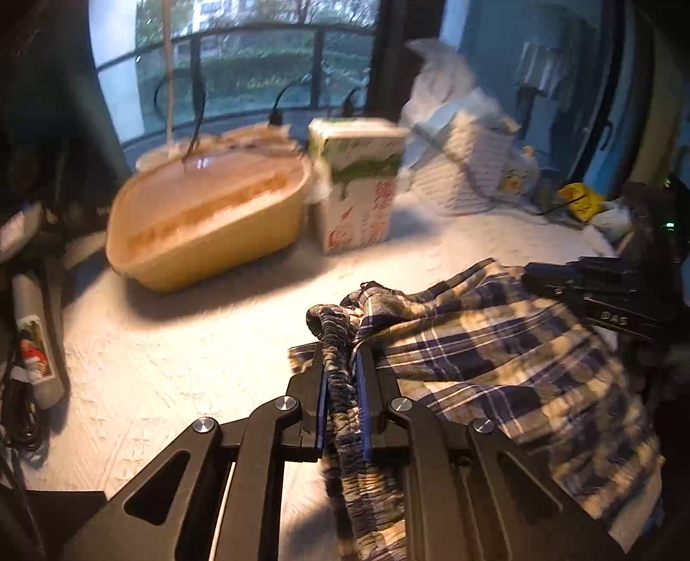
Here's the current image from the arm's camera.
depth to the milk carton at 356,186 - 19 cm
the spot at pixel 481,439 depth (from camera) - 6 cm
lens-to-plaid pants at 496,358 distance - 14 cm
